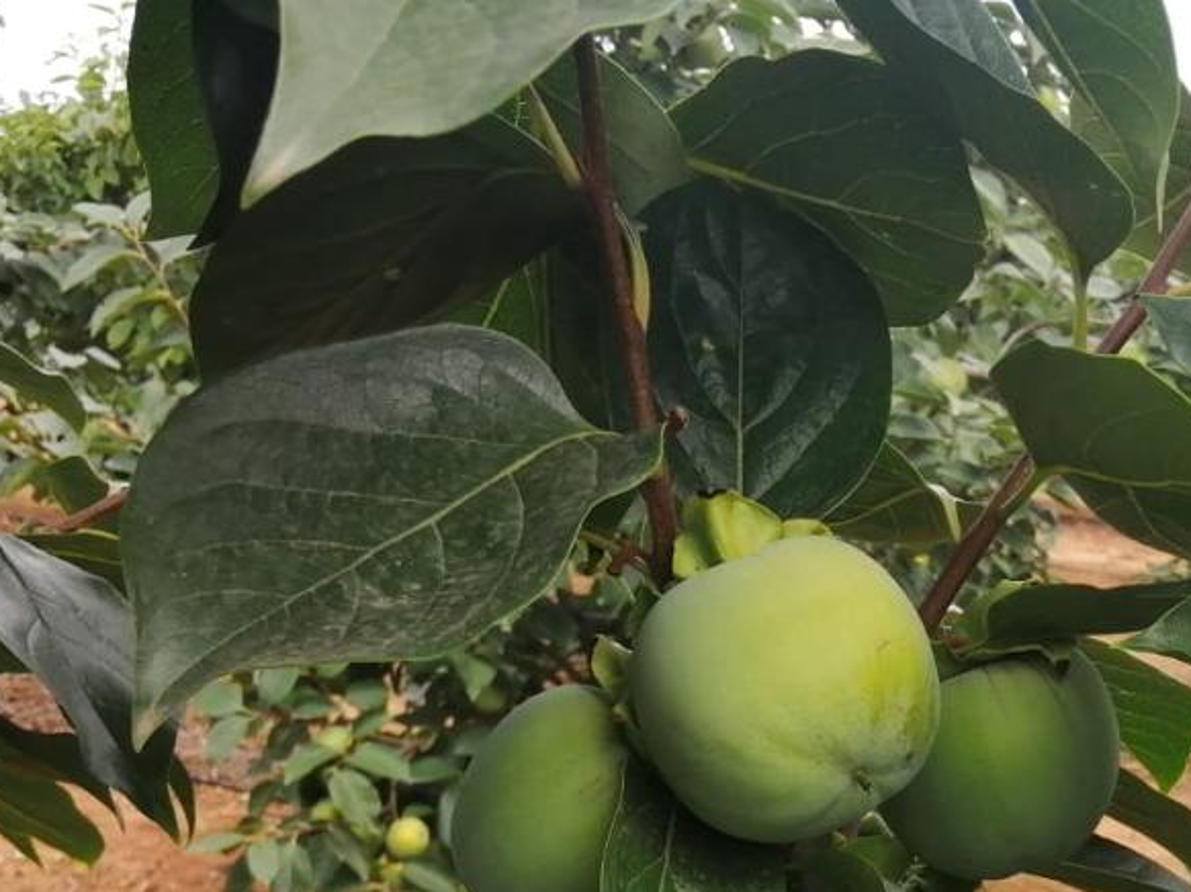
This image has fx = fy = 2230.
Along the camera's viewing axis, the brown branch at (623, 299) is 52.1 cm out.
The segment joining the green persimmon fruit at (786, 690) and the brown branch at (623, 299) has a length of 10.7 cm.
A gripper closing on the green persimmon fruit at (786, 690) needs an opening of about 6.7 cm.
